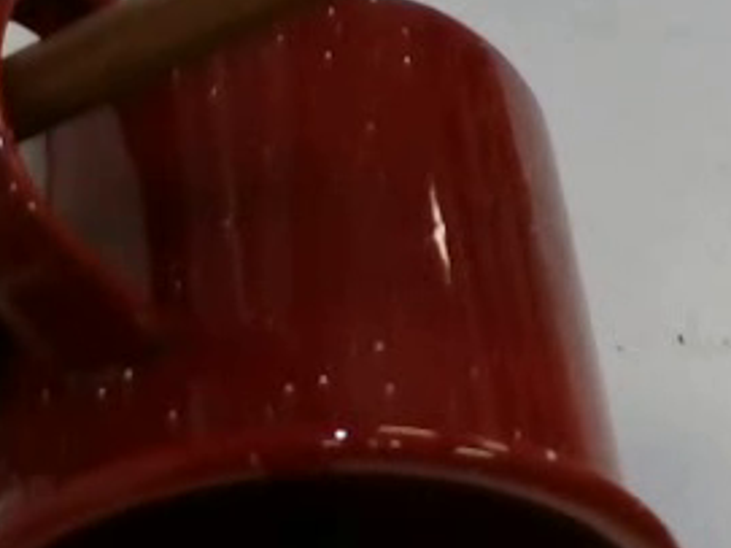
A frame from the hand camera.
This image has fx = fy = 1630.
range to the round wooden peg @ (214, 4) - 16.8cm
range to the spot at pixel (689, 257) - 34.9cm
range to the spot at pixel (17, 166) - 17.1cm
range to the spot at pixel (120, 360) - 18.6cm
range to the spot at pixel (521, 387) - 18.6cm
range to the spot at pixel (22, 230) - 17.3cm
